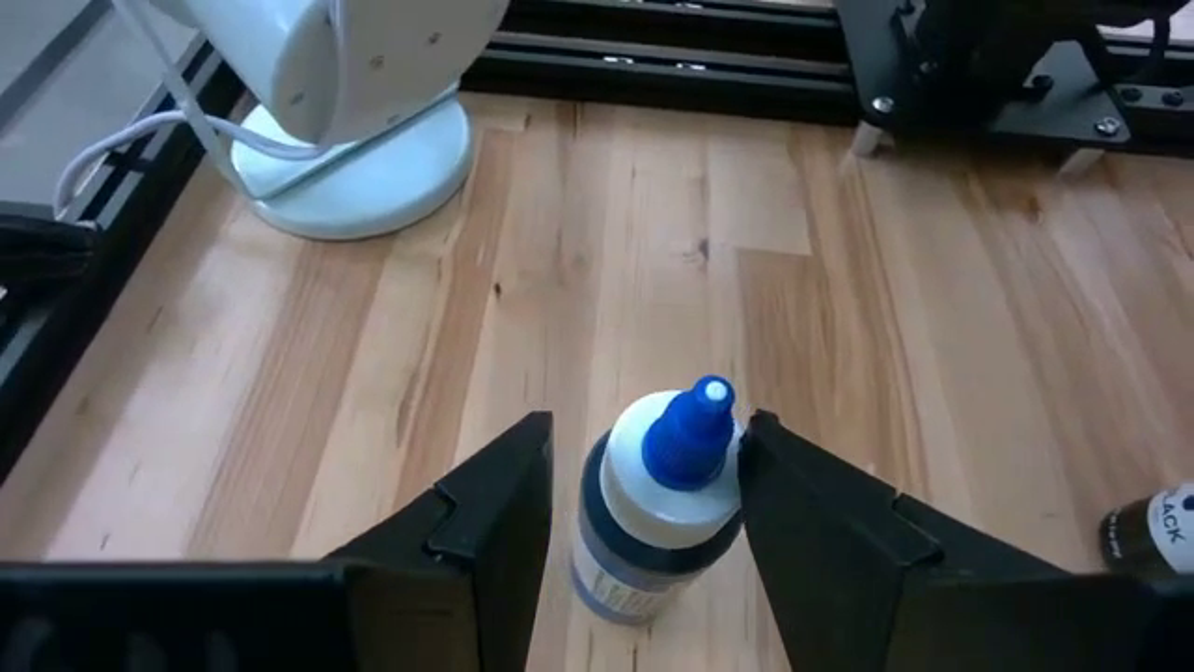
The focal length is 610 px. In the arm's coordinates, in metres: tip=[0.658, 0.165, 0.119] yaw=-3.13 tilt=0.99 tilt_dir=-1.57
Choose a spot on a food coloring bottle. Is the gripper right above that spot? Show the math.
Food coloring bottle: at (652, 514)
Going straight down, the gripper lands at: (657, 447)
Gap right in the image ≈ -0.001 m
Gap up in the image ≈ -0.011 m
Image right, in the arm's axes = (cos(yaw), sin(yaw)) = (cos(-3.13), sin(-3.13)) = (-1.000, -0.012)
Image up, in the arm's axes = (-sin(yaw), cos(yaw)) = (0.012, -1.000)
Move = gap right × image right + gap up × image up = -0.001 × (-1.000, -0.012) + (-0.011) × (0.012, -1.000) = (0.001, 0.011) m
New position = tip + move = (0.658, 0.165) + (0.001, 0.011) = (0.659, 0.176) m
Length of the move = √(0.001² + 0.011²) = 0.011 m
Lined up (within 0.02 m)? 0.011 < 0.02, so yes
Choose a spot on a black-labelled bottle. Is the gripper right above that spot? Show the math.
Black-labelled bottle: at (1155, 532)
Going straight down, the gripper lands at: (657, 447)
Gap right in the image ≈ 0.159 m
Gap up in the image ≈ 0.012 m (measured parallel to the ground, though from here the point appears below the landing spot)
Image right, in the arm's axes = (cos(yaw), sin(yaw)) = (cos(-3.13), sin(-3.13)) = (-1.000, -0.012)
Image up, in the arm's axes = (-sin(yaw), cos(yaw)) = (0.012, -1.000)
Move = gap right × image right + gap up × image up = 0.159 × (-1.000, -0.012) + 0.012 × (0.012, -1.000) = (-0.159, -0.014) m
New position = tip + move = (0.658, 0.165) + (-0.159, -0.014) = (0.499, 0.151) m
Length of the move = √((-0.159)² + (-0.014)²) = 0.160 m
Lined up (within 0.02 m)? 0.160 ≥ 0.02, so no
